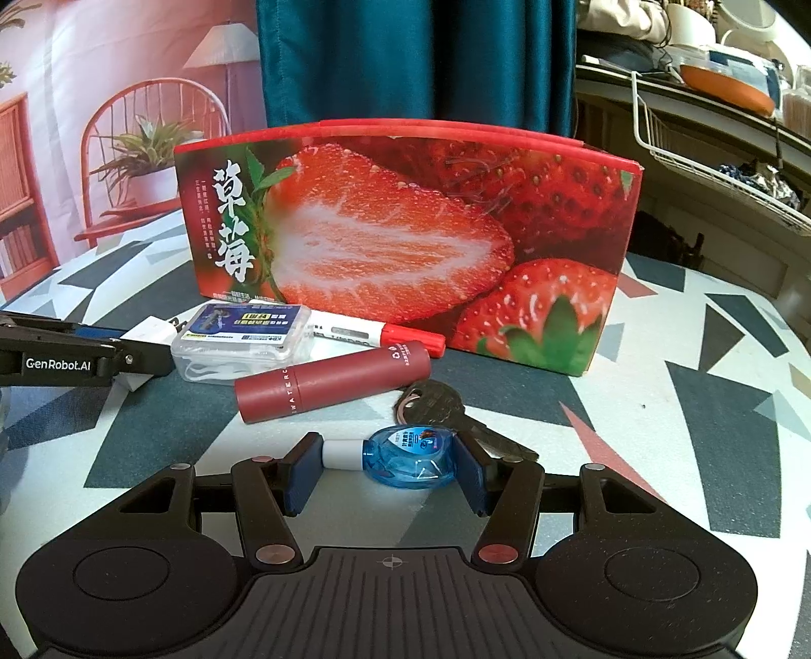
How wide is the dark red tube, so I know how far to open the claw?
about 0.022 meters
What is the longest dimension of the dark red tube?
about 0.098 meters
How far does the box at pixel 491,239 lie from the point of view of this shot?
about 0.182 meters
